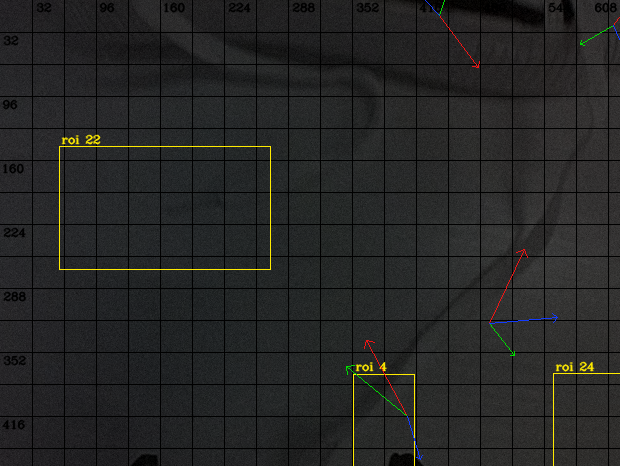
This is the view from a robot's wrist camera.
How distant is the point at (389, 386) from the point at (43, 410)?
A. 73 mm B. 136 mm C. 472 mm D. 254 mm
B
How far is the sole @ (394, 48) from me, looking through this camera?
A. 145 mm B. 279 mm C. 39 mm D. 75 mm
A
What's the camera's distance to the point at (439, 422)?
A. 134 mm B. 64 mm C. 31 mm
A
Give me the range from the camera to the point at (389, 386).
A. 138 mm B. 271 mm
A
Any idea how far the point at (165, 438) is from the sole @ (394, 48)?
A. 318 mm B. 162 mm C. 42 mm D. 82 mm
B
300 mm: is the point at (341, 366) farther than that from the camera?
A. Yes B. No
B
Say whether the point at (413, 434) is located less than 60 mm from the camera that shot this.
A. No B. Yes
A
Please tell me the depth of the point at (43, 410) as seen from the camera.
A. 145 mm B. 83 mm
A
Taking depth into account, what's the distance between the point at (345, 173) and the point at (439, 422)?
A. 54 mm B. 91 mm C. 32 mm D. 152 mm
B
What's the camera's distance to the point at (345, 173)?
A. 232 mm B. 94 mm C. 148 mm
C
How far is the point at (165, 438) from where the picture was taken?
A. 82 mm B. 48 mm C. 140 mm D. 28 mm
C
